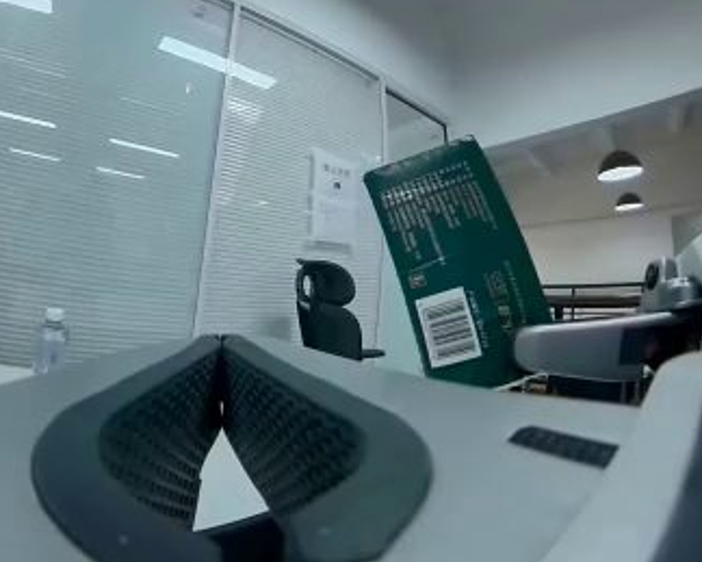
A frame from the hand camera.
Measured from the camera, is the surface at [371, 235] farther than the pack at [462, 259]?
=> Yes.
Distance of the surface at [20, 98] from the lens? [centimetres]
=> 57.4 centimetres.
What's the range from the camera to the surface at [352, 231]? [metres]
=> 1.760 metres.
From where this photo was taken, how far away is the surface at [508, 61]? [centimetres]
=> 244.3 centimetres.
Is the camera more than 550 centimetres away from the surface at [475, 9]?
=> No.
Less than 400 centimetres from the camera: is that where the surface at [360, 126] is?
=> Yes.
